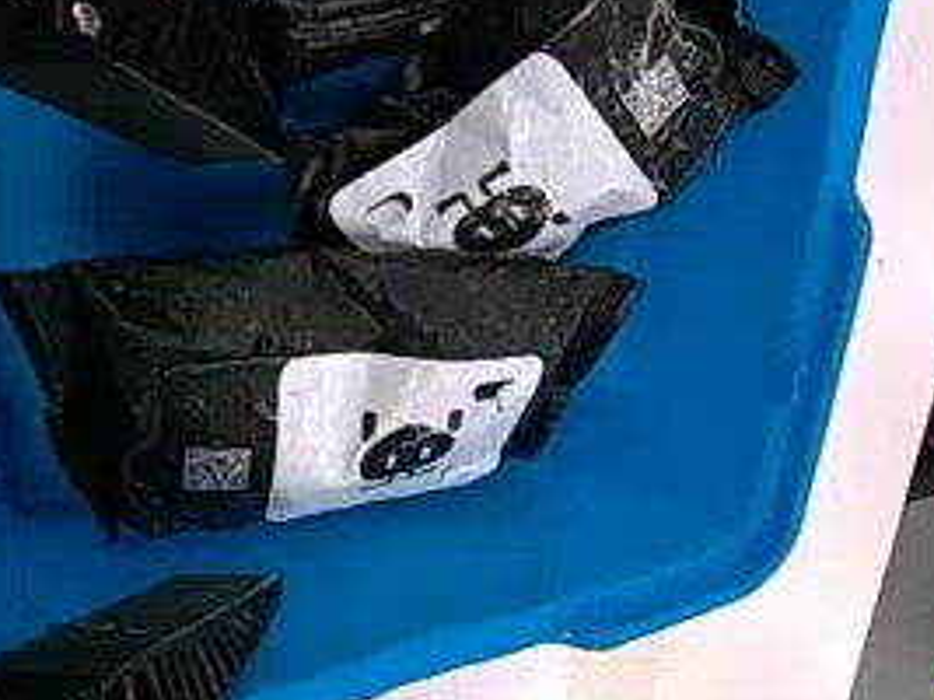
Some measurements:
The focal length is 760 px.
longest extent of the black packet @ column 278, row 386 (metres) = 0.12
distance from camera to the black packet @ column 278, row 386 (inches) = 7
